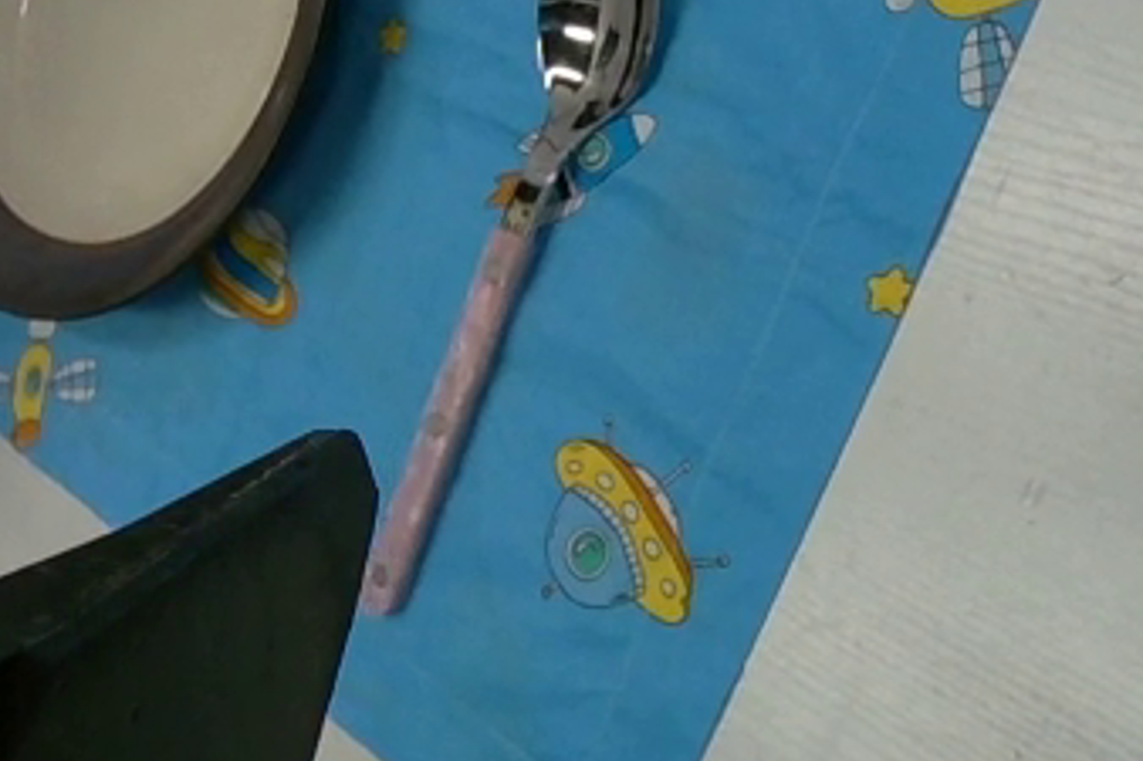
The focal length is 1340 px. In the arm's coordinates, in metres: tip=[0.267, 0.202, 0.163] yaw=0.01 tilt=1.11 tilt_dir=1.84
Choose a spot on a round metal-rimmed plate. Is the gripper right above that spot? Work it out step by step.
Round metal-rimmed plate: pixel (82, 262)
Where the gripper would land: (1110, 495)
Offset right in the image ≈ -0.321 m
Offset up in the image ≈ 0.077 m
Image right, in the arm's axes = (cos(yaw), sin(yaw)) = (cos(0.01), sin(0.01)) = (1.000, 0.010)
Image up, in the arm's axes = (-sin(yaw), cos(yaw)) = (-0.010, 1.000)
Move = offset right × image right + offset up × image up = -0.321 × (1.000, 0.010) + 0.077 × (-0.010, 1.000) = (-0.322, 0.074) m
New position = tip + move = (0.267, 0.202) + (-0.322, 0.074) = (-0.055, 0.276) m
Distance to move = √((-0.322)² + 0.074²) = 0.330 m
Lined up (within 0.02 m)? 0.330 ≥ 0.02, so no
